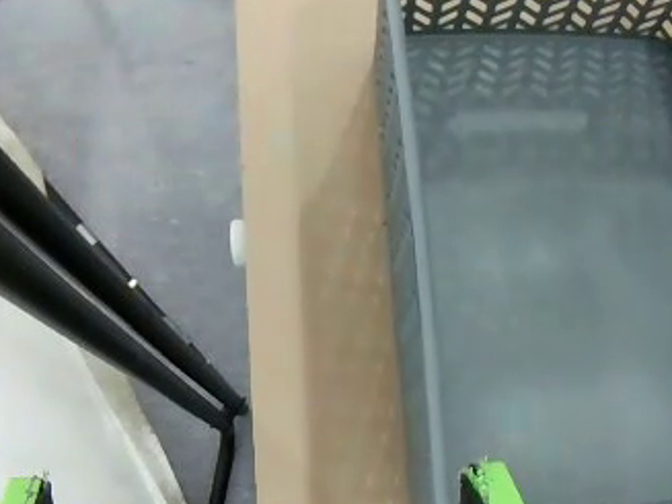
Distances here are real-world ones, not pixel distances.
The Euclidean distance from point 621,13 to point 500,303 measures 19.8 cm.
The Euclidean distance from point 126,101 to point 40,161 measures 20.7 cm.
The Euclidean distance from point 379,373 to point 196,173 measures 105.2 cm.
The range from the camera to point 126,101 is 141.2 cm.
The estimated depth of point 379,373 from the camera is 37.6 cm.
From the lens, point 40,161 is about 136.4 cm away.
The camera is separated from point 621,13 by 42.0 cm.
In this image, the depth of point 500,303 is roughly 38.6 cm.
